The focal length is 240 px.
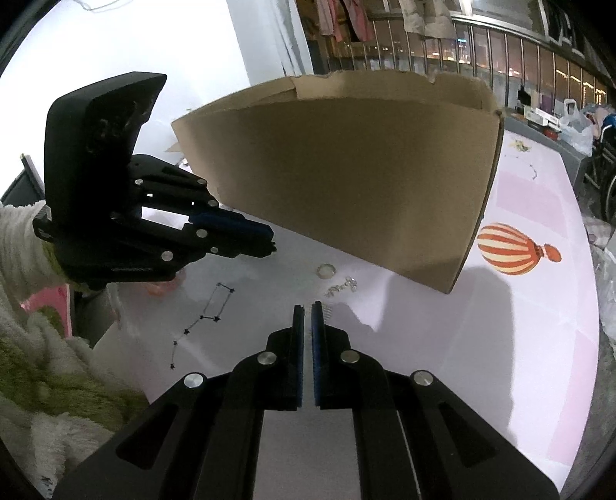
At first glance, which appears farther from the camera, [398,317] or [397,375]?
[398,317]

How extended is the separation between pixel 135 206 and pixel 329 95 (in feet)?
1.006

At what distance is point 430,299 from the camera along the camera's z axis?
0.136m

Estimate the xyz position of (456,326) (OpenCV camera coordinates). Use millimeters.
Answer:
(93, 44, 119)

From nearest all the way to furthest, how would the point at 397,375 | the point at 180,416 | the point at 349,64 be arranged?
the point at 180,416, the point at 397,375, the point at 349,64

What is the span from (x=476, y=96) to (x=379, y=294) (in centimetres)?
25.2

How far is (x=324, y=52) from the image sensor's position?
5.407ft

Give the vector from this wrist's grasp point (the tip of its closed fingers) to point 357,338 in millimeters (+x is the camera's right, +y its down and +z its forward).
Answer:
(30, 12, 2)

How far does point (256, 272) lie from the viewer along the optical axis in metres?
0.183

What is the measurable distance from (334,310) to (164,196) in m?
0.141

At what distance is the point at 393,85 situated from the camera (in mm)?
229

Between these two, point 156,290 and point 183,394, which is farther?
point 156,290

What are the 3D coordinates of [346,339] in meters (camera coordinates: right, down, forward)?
(0.017, 0.035, 0.092)

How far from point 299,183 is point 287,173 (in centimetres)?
1.1

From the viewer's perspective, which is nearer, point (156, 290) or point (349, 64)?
point (156, 290)

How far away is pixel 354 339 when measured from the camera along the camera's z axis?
5.18 inches

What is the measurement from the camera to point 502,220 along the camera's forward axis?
16.3cm

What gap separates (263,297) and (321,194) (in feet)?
0.267

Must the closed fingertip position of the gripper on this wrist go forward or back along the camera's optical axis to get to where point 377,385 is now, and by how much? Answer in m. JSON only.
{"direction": "back", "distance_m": 0.065}

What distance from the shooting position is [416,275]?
141 mm

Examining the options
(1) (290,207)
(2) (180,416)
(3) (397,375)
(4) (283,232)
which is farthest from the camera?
(4) (283,232)

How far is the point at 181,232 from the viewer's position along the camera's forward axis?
128 mm

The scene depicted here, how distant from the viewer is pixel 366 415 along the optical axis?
0.052 metres

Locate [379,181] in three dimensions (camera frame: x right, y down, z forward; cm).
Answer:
(3.7, -3.6, 11.0)

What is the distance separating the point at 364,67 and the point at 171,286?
8.368 ft

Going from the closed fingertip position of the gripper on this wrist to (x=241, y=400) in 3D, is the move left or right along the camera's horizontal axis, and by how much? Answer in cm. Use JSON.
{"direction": "left", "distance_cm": 1.9}

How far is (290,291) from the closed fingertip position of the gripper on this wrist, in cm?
3.9
